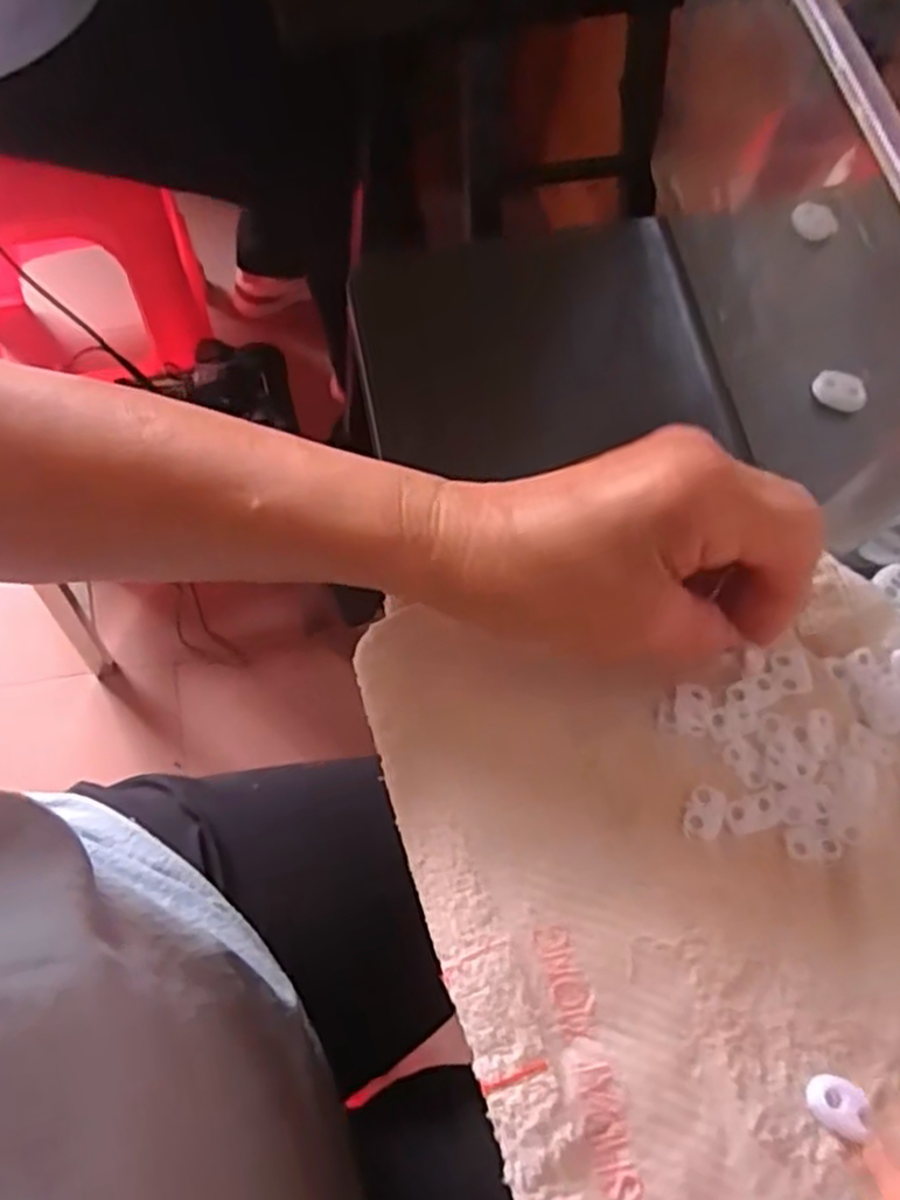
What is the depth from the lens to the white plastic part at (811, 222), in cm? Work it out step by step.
Edge pixels: (791, 222), (839, 222)
Physical span parallel to the image plane ≈ 2.4 cm
Span in the image = 839 − 791 = 48 px
Focal length ≈ 850 px
Distance from the camera = focal length × physical span / span in the image = 850 × 2.4 / 48 = 42.5 cm
